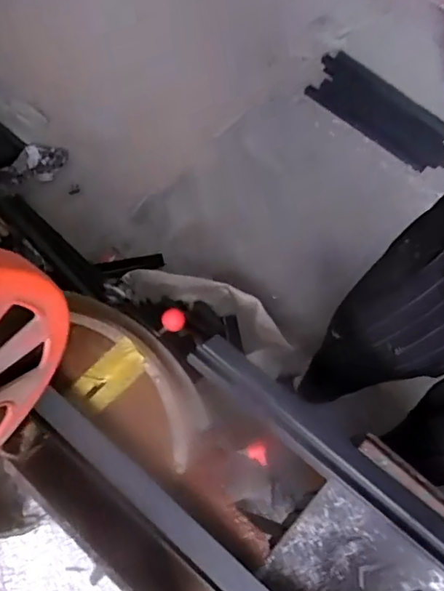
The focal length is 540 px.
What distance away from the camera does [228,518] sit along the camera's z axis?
616 mm

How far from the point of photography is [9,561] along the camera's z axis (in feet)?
1.779

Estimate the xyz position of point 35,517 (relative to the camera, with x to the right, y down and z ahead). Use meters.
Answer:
(-0.202, 0.241, 0.558)

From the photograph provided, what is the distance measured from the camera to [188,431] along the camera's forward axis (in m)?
0.654

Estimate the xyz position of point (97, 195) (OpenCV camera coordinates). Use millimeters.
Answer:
(-380, -303, 1632)

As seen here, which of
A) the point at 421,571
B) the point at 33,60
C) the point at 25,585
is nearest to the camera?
the point at 25,585

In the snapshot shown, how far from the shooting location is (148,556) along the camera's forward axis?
1.941ft

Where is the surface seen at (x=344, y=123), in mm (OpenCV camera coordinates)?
(375, -526, 1708)

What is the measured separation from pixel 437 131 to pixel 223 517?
148.6cm

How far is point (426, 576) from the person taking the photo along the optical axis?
0.607 m

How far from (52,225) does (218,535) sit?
3.785ft

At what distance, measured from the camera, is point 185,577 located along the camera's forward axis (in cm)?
58.7

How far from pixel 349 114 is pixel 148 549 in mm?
1498

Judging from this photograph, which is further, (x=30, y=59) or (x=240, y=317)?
(x=30, y=59)

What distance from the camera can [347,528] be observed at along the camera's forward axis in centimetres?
62.1

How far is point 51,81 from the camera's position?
6.785ft

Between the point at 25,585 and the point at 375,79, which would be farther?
the point at 375,79

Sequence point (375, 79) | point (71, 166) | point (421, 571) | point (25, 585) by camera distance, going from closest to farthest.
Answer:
point (25, 585), point (421, 571), point (71, 166), point (375, 79)

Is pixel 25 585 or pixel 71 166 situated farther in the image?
pixel 71 166

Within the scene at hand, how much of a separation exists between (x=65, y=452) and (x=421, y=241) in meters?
0.490

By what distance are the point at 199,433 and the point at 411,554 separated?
28.1 centimetres

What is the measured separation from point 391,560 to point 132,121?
1964mm

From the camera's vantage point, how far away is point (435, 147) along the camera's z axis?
5.546ft
